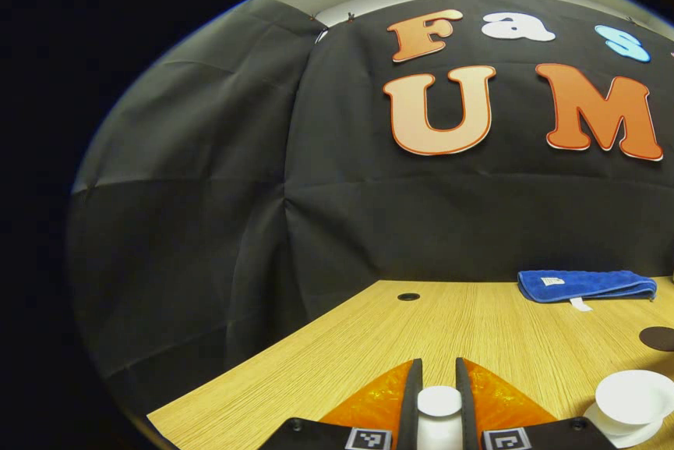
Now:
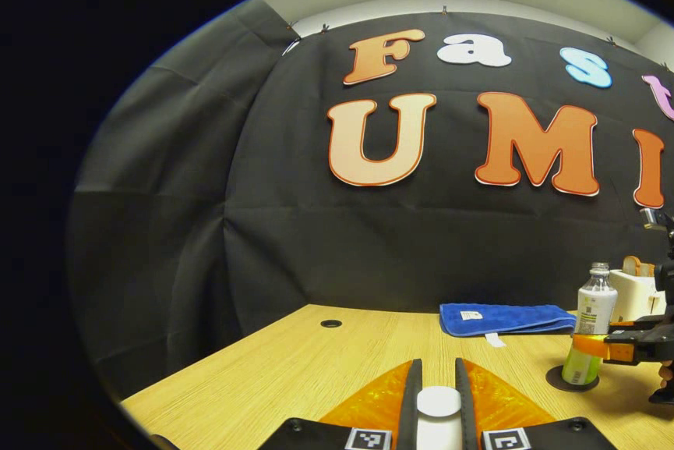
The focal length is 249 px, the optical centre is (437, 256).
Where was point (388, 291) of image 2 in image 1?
[466, 261]
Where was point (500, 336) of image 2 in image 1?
[585, 301]
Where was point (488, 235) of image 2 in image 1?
[565, 200]
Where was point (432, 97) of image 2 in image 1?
[491, 69]
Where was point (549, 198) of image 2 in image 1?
[619, 162]
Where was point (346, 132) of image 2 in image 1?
[407, 106]
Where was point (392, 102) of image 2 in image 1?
[450, 75]
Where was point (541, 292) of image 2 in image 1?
[618, 257]
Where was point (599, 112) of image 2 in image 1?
[648, 83]
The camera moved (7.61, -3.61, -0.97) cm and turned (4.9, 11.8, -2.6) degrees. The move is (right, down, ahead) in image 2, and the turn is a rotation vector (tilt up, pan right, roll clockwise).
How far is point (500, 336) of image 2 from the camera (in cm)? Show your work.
Same point in image 1: (585, 301)
Lens distortion: too large to triangulate
Estimated depth ≈ 55.7 cm
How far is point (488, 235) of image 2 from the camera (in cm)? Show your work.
Same point in image 1: (565, 200)
Lens distortion: too large to triangulate
Estimated depth ≈ 64.3 cm
